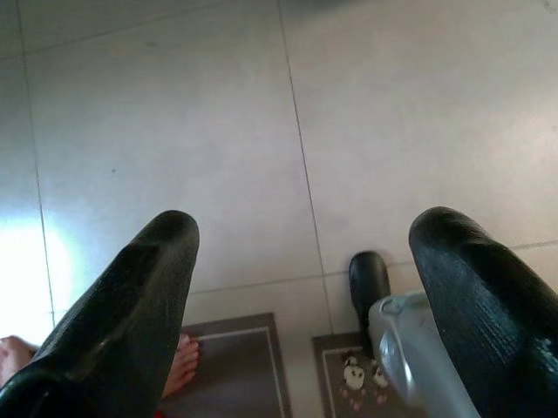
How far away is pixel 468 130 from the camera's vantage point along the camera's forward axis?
630 millimetres

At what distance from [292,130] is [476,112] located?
331 millimetres

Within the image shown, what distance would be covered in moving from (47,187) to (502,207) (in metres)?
0.880

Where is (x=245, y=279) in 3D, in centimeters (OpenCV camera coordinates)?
(-6.9, 13.3, 66.4)

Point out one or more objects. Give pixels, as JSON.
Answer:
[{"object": "mat", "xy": [236, 357]}]

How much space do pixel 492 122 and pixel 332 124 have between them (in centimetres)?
28.2

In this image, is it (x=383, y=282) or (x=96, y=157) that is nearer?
(x=383, y=282)

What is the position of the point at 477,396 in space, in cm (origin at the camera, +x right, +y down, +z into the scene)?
(4.0, 3.9, 7.2)

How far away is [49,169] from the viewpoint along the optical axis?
73.1cm

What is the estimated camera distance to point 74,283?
70.6 cm

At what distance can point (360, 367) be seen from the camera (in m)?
0.630

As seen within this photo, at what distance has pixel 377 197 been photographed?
642mm

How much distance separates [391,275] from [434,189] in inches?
6.77

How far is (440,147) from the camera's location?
63.3 cm

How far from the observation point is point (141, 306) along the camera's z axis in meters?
0.064

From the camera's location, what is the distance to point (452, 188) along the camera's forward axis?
0.628 m
